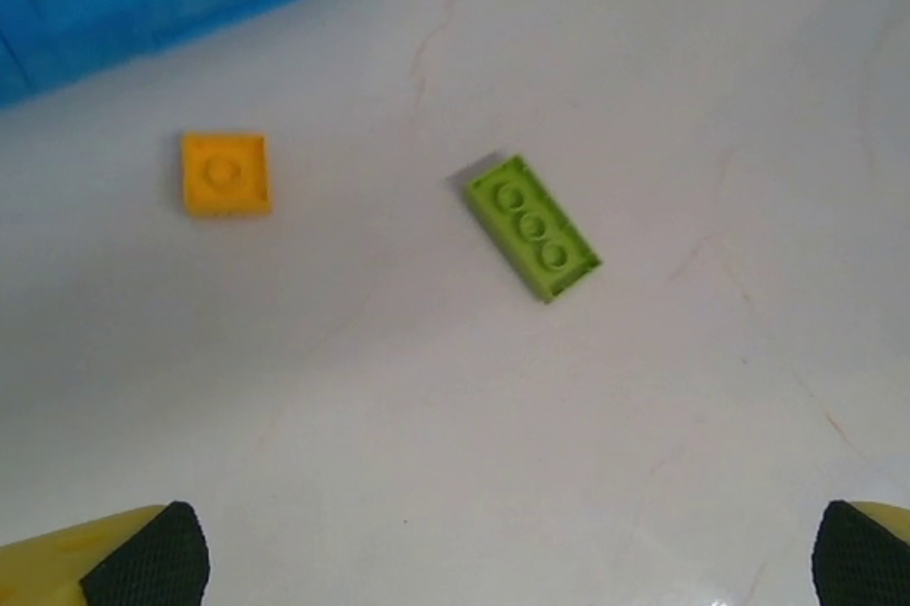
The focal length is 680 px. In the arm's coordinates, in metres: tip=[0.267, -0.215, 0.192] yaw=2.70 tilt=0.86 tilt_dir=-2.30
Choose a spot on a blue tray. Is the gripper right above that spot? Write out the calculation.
Blue tray: at (154, 5)
Spot straight below the gripper: (362, 544)
Offset right in the image ≈ -0.092 m
Offset up in the image ≈ 0.178 m
Image right, in the arm's axes = (cos(yaw), sin(yaw)) = (cos(2.70), sin(2.70)) = (-0.904, 0.427)
Image up, in the arm's axes = (-sin(yaw), cos(yaw)) = (-0.427, -0.904)
Move = offset right × image right + offset up × image up = -0.092 × (-0.904, 0.427) + 0.178 × (-0.427, -0.904) = (0.007, -0.200) m
Target = tip + move = (0.267, -0.215) + (0.007, -0.200) = (0.274, -0.415) m
Length of the move = √(0.007² + (-0.200)²) = 0.200 m
Lined up (within 0.02 m)? 0.200 ≥ 0.02, so no
